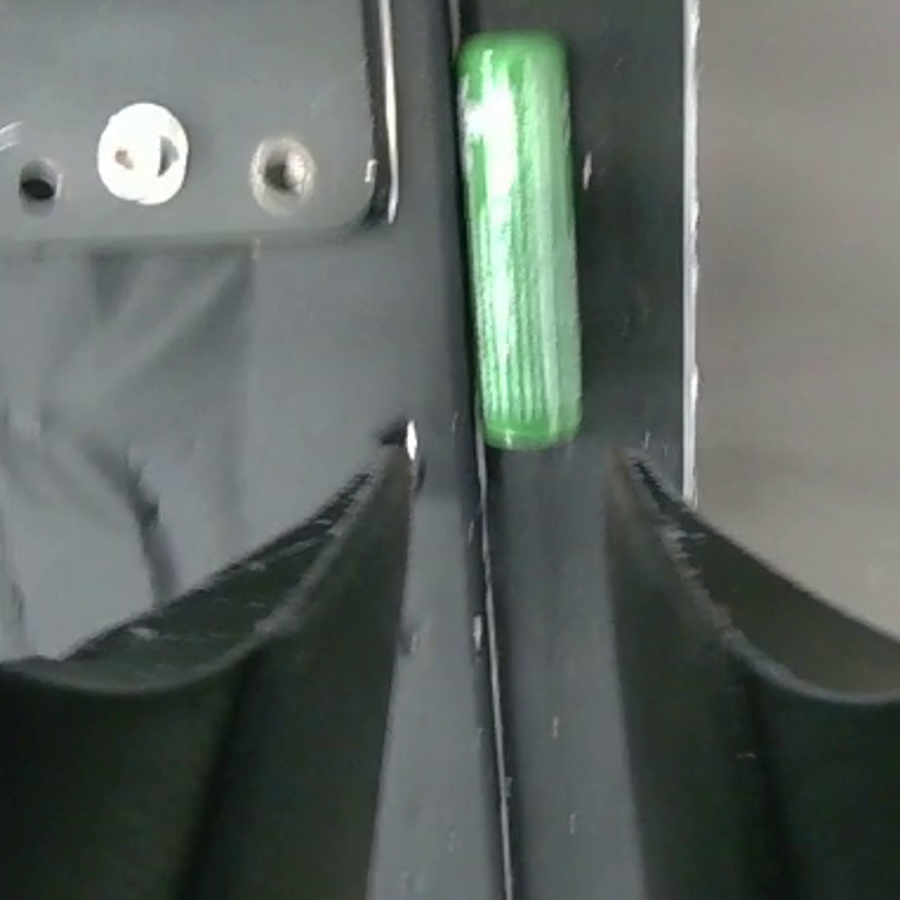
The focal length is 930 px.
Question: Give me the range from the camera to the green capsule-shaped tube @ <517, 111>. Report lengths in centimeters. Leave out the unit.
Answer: 14.8

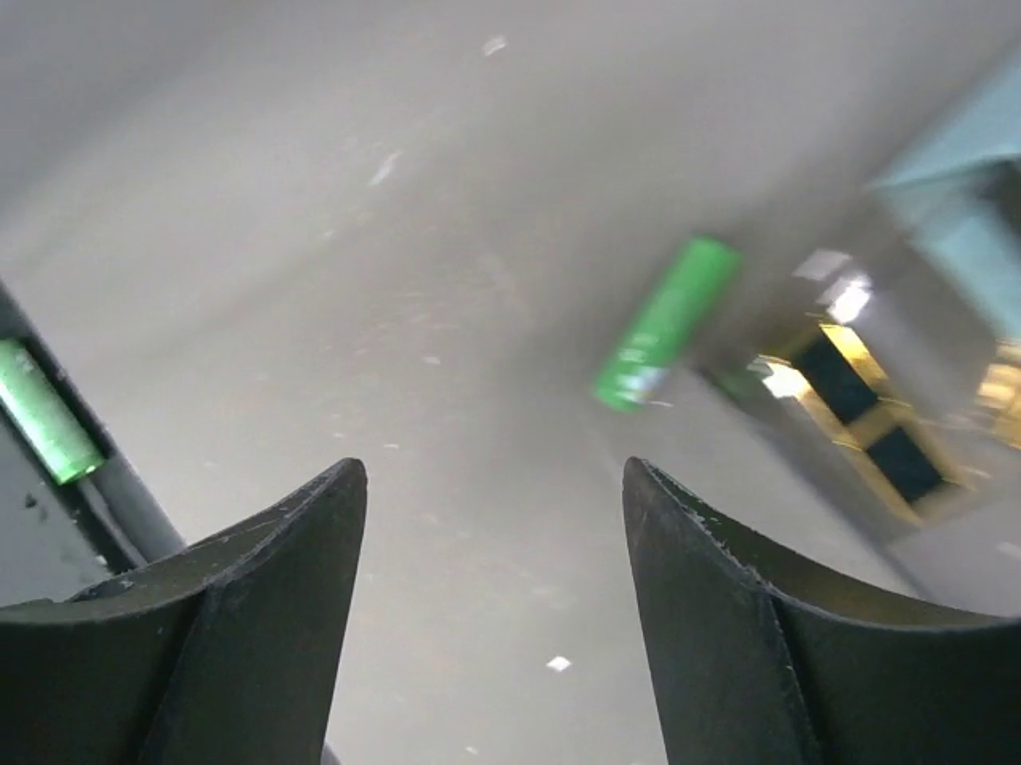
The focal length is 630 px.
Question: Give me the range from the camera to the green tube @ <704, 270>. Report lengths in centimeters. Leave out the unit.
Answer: 22.0

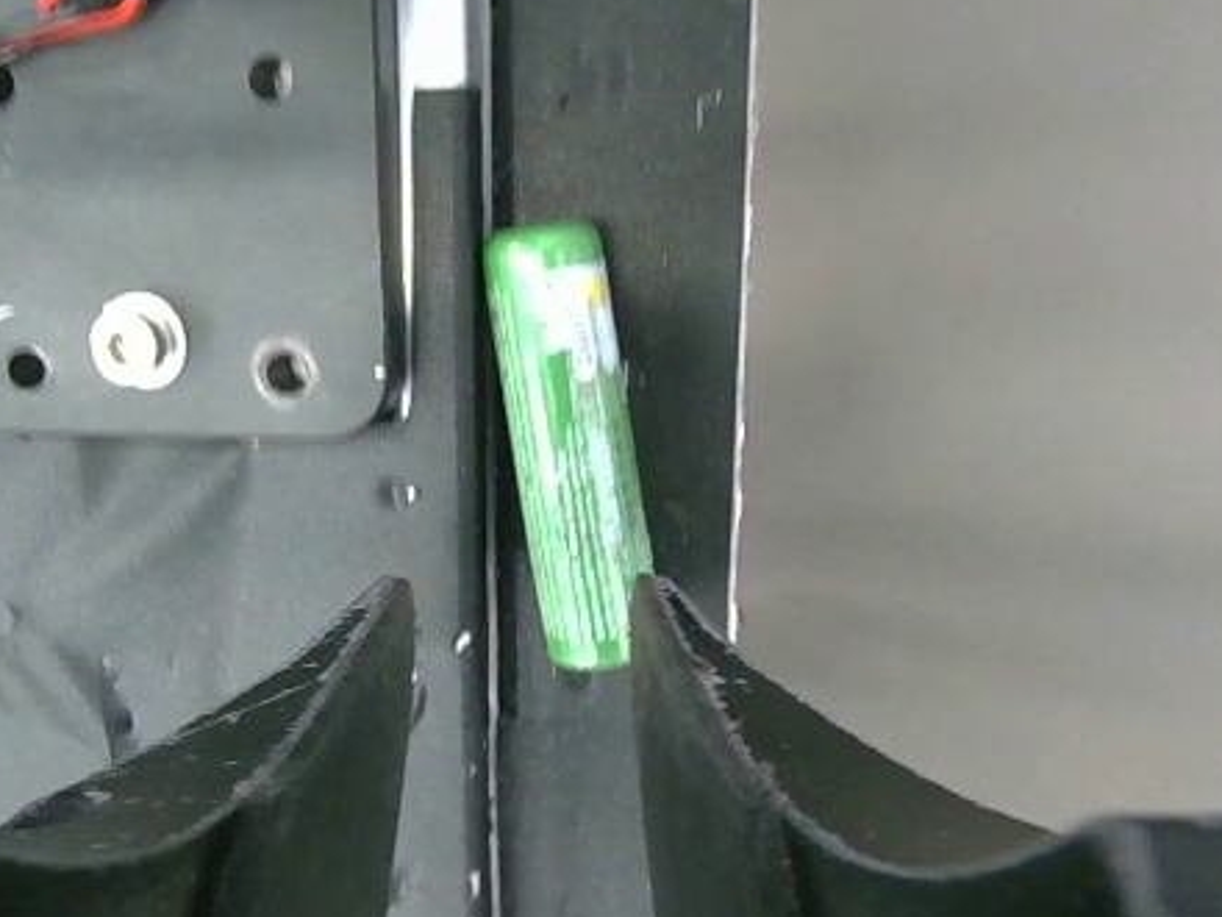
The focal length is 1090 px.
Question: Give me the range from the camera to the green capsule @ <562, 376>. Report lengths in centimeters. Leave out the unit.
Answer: 16.1

